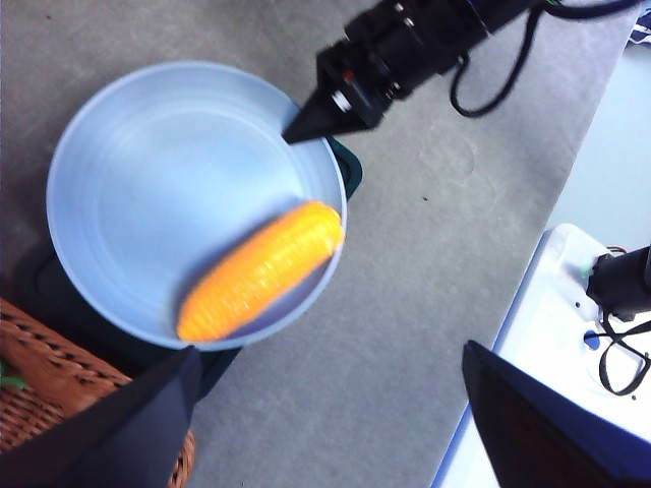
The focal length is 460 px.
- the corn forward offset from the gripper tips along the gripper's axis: 203 mm
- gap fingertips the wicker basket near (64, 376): 241 mm
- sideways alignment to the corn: left by 50 mm
